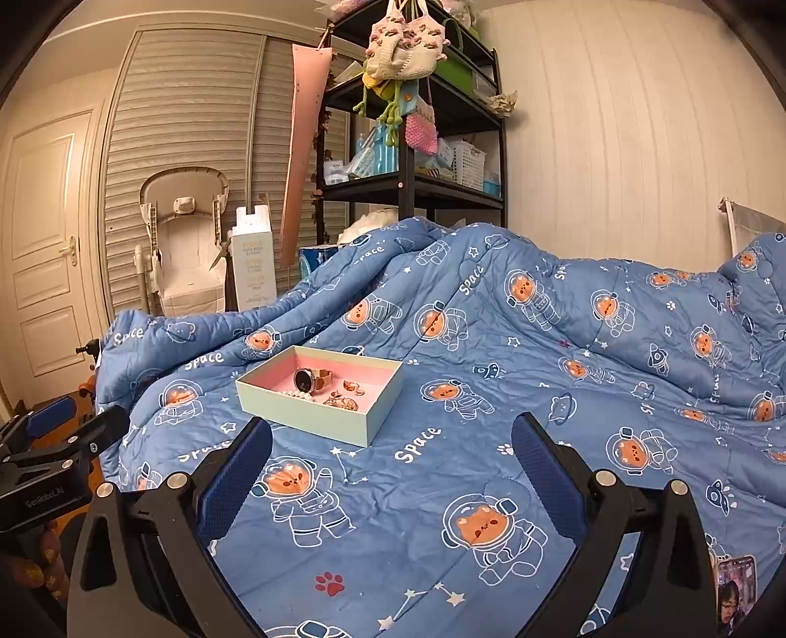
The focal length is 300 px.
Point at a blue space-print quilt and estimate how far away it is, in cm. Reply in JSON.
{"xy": [618, 382], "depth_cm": 43.7}
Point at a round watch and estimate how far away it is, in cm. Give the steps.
Location: (309, 380)
Edge pixels: (293, 380), (330, 381)
Span in pixels = √((330 − 293)² + (381 − 380)²) = 37 px
Real span ≈ 5.7 cm
Distance = focal length × real span ÷ span in pixels = 300 × 5.7 ÷ 37 = 46.2 cm
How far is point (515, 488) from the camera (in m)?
0.262
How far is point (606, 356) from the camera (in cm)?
48.6
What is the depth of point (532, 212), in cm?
130.1
